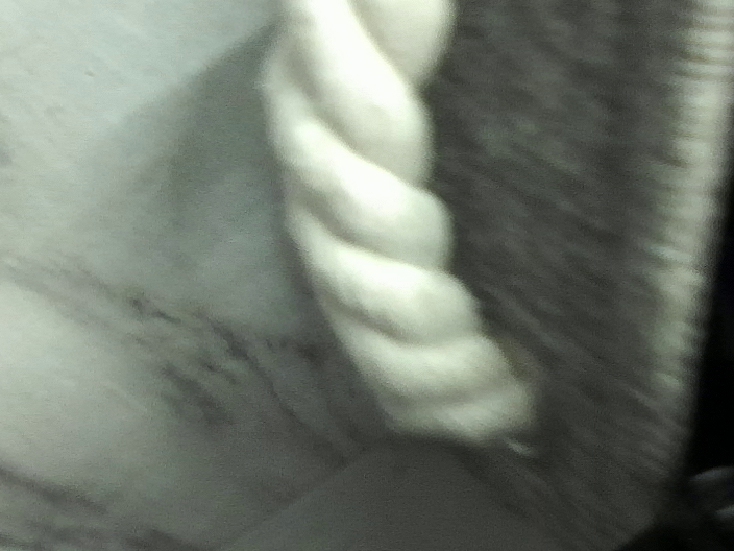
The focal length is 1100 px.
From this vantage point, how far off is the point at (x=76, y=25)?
0.194 meters

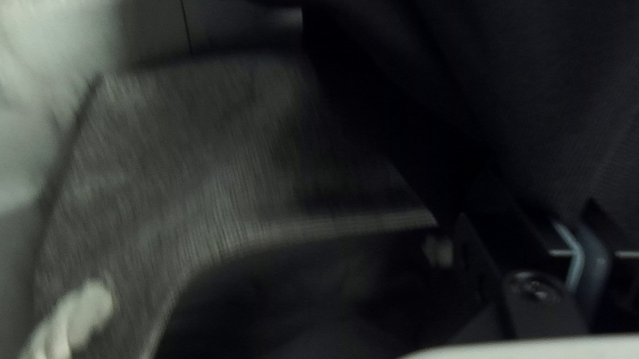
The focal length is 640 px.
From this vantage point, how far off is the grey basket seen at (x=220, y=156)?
0.231 meters

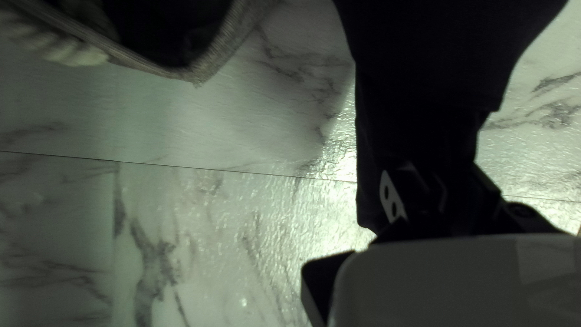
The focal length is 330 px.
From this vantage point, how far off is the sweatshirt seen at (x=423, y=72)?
0.135 meters

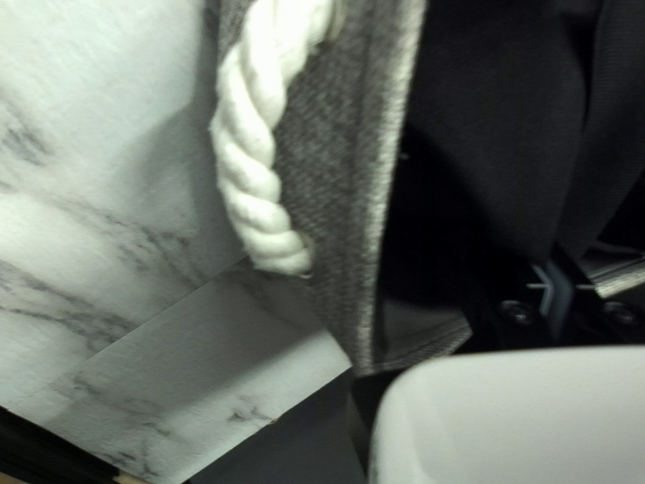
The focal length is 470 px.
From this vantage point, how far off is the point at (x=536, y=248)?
0.131 meters

